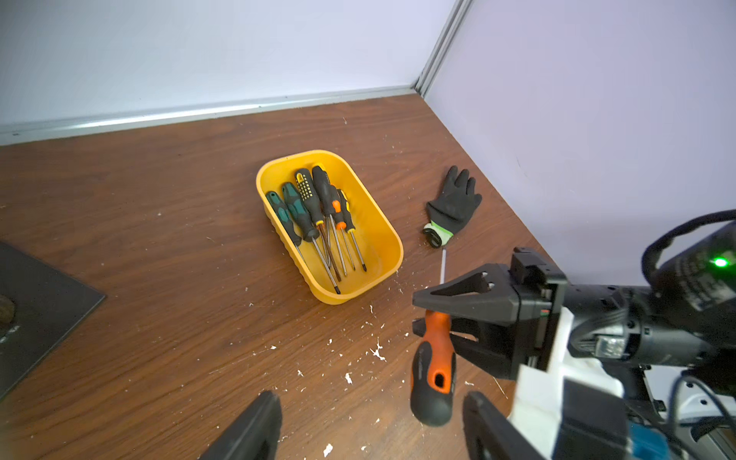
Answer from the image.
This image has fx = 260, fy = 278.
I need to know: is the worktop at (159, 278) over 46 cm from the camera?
no
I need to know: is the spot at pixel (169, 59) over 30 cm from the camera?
yes
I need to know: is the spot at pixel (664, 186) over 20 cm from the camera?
yes
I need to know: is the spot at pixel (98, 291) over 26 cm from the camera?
yes
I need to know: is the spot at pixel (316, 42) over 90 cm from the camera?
no
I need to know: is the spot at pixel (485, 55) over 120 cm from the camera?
no
